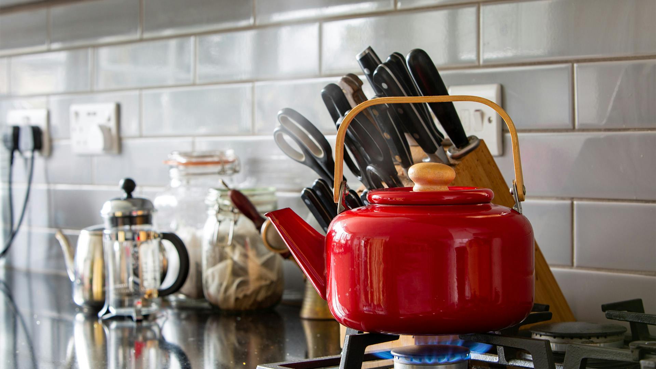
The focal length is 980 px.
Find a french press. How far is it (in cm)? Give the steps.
Location: (136, 257)
Endpoints: (128, 178), (141, 318)
Apparent size = √((141 − 128)² + (318 − 178)²) = 141 px
True size ≈ 17.9 cm
Depth = focal length × true size ÷ apparent size = 980 × 17.9 ÷ 141 = 124.4 cm
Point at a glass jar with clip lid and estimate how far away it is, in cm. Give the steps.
Location: (192, 207)
Endpoints: (180, 303), (199, 151)
Apparent size = √((199 − 180)² + (303 − 151)²) = 153 px
True size ≈ 21.0 cm
Depth = focal length × true size ÷ apparent size = 980 × 21.0 ÷ 153 = 134.5 cm
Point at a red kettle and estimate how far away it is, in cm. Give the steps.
Location: (421, 251)
Endpoints: (283, 240), (531, 257)
Apparent size = √((531 − 283)² + (257 − 240)²) = 249 px
True size ≈ 21.1 cm
Depth = focal length × true size ÷ apparent size = 980 × 21.1 ÷ 249 = 83.0 cm
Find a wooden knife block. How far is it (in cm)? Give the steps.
Location: (493, 181)
Endpoints: (469, 153), (552, 321)
Apparent size = √((552 − 469)² + (321 − 153)²) = 187 px
True size ≈ 19.8 cm
Depth = focal length × true size ÷ apparent size = 980 × 19.8 ÷ 187 = 103.8 cm
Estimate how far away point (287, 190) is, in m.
1.336
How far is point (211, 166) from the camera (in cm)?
131.7
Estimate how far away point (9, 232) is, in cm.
164.9
